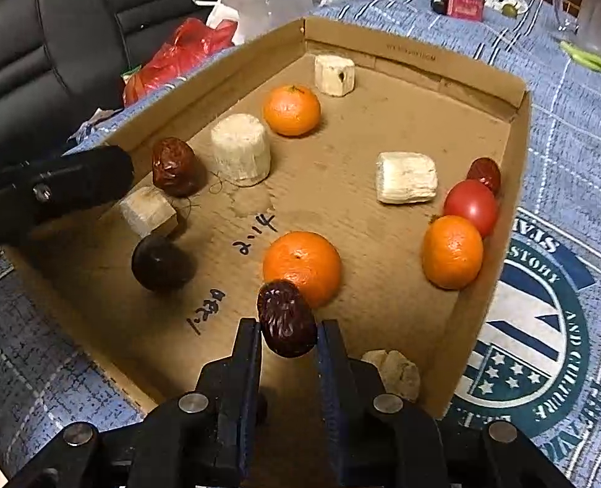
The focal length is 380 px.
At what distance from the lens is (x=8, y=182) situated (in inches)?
2.90

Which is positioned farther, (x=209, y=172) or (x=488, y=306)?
(x=209, y=172)

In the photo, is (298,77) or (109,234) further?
(298,77)

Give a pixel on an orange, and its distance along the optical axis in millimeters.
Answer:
(302,269), 155 millimeters

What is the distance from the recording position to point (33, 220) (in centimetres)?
8.4

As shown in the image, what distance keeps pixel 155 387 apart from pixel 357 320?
9.4 cm

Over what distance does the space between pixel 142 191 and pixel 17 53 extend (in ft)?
3.037

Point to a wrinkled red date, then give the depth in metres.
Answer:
[285,317], 0.118 metres

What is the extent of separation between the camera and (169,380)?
0.492 feet

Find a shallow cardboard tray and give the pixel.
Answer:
[518,150]

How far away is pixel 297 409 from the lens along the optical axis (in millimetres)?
145

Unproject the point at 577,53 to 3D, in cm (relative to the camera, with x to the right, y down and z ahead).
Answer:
(36.8, -24.4, 35.2)

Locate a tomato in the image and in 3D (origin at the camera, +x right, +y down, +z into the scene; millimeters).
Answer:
(472, 207), at (86, -18, 177)

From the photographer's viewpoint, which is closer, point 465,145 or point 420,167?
point 420,167

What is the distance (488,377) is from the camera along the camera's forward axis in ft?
0.496

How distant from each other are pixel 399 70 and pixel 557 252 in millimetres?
192

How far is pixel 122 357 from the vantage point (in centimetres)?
15.6

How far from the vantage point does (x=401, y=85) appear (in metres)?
0.286

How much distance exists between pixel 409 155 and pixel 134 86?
0.620m

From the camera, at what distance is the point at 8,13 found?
0.610 m

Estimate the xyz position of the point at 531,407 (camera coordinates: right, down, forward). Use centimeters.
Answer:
(10.7, 7.6, 14.0)
